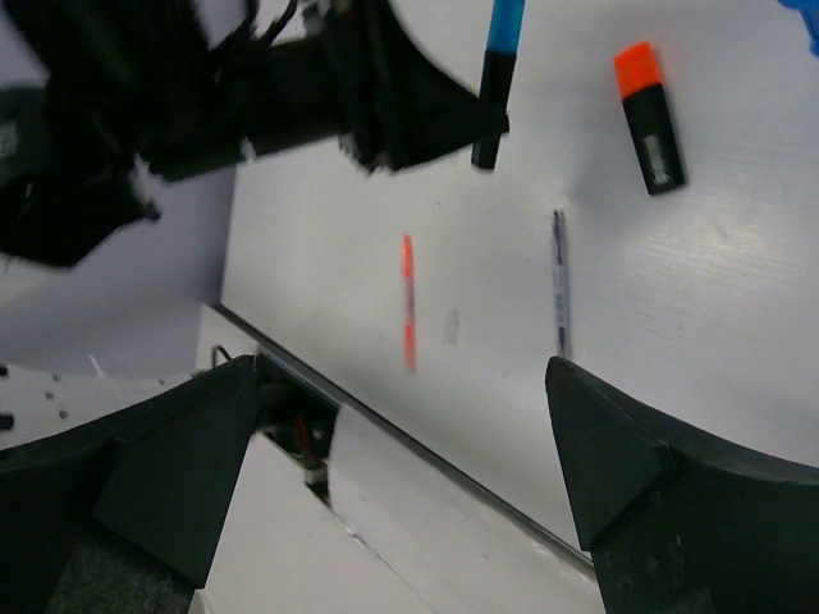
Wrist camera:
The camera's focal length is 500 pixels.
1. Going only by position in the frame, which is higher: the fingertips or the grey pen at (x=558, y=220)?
the grey pen at (x=558, y=220)
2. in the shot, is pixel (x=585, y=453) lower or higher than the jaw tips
lower
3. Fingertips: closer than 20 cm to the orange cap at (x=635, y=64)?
no
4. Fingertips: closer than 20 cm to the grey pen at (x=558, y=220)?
no
